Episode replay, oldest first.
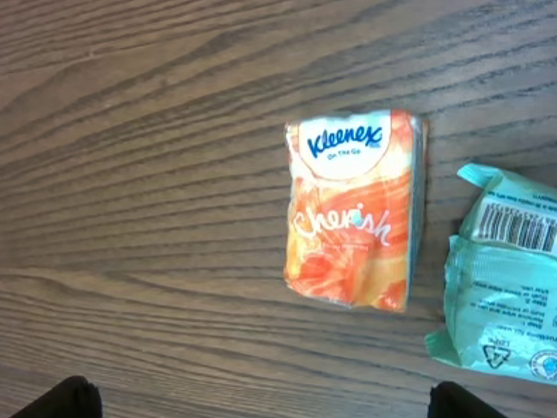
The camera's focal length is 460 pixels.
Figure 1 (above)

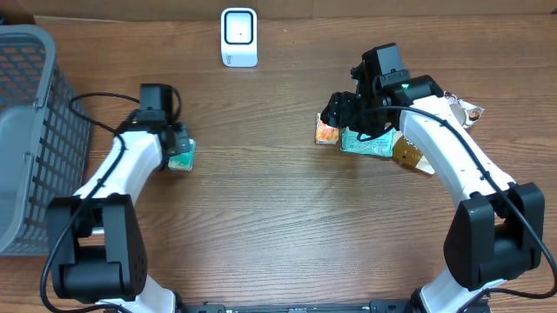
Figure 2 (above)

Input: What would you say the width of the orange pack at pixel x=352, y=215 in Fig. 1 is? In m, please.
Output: 0.053 m
